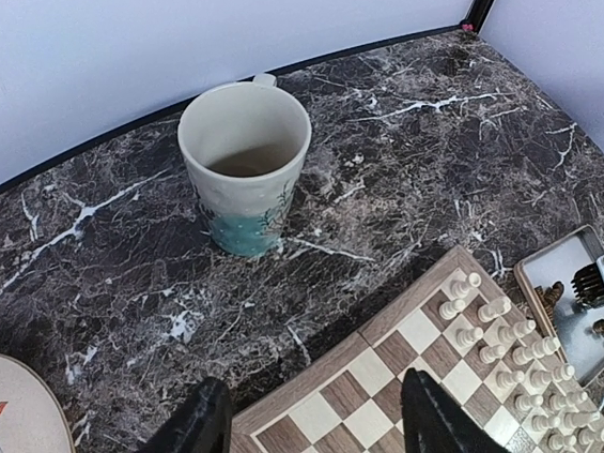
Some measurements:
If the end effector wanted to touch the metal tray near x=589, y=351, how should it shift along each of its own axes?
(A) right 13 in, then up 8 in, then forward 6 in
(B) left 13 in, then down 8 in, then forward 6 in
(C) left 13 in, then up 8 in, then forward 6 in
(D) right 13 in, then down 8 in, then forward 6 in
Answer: D
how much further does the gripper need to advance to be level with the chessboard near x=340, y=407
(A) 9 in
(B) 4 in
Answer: B
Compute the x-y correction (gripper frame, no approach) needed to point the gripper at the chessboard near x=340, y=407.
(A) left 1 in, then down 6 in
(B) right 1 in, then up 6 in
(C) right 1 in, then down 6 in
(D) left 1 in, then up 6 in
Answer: C
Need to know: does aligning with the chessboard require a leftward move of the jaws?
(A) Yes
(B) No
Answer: B
